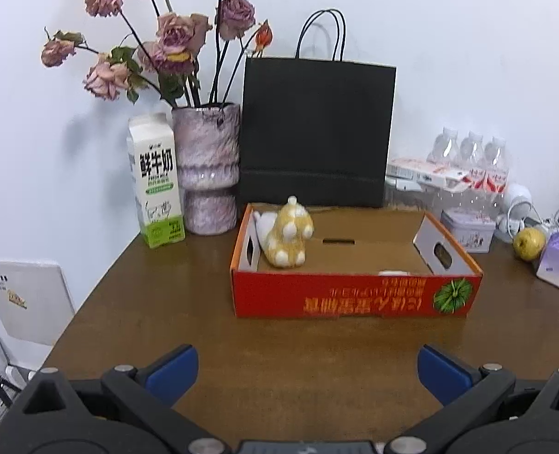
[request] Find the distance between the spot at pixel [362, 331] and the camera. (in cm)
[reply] I'd say 40.4 centimeters.
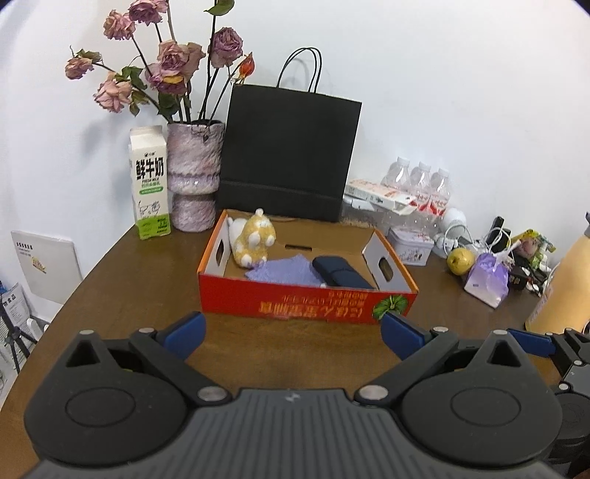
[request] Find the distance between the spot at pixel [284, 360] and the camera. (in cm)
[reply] I'd say 33.7 centimeters.
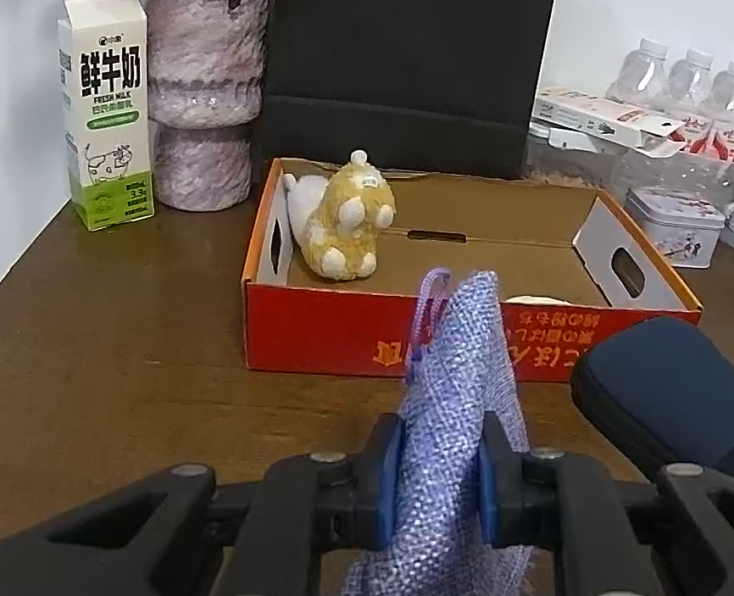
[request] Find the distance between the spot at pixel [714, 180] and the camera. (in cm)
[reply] I'd say 67.0 centimeters.
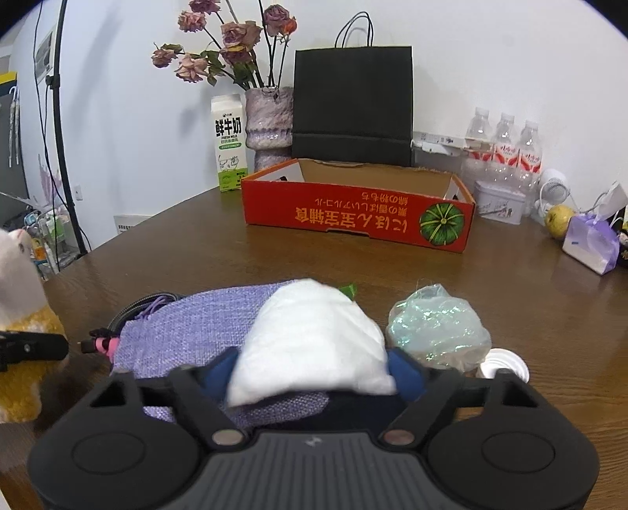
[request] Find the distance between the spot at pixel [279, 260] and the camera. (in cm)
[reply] I'd say 33.8 centimeters.
